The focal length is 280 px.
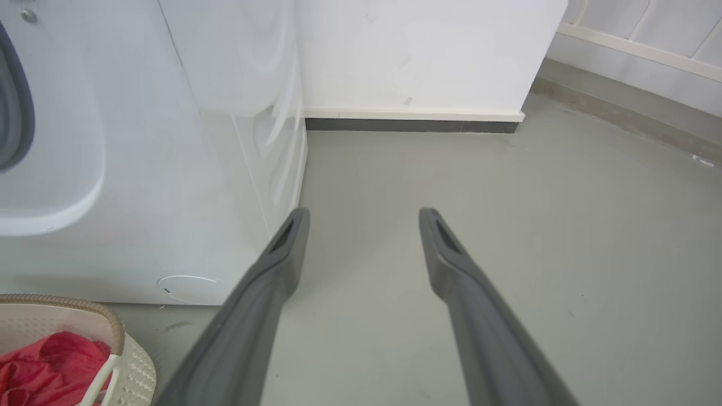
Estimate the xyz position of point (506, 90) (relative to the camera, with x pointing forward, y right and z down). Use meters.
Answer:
(0.805, 0.430, -0.320)

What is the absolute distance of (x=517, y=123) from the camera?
882 millimetres

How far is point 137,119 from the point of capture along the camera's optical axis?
0.695 feet

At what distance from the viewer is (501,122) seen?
879 millimetres

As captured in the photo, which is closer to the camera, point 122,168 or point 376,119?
point 122,168

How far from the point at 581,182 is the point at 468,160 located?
0.309 meters

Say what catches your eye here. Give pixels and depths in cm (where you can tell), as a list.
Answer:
- clothes [45, 366]
- dark baseboard [412, 124]: 89.0 cm
- basket [85, 307]: 34.3 cm
- washing machine [197, 170]: 25.0 cm

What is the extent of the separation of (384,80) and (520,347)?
0.826 m

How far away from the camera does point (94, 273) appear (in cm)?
38.4

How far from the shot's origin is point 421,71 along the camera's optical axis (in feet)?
2.540

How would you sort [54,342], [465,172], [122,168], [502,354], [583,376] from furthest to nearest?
[465,172]
[583,376]
[54,342]
[122,168]
[502,354]

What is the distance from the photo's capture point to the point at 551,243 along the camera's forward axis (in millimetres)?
614

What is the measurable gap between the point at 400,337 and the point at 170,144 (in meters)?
0.438

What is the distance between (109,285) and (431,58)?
33.13 inches

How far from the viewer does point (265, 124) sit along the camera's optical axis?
1.275 ft

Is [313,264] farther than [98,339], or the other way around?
[313,264]

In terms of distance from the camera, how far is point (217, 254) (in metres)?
0.352

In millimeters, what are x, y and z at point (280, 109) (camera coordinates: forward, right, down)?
(482, -137, -157)
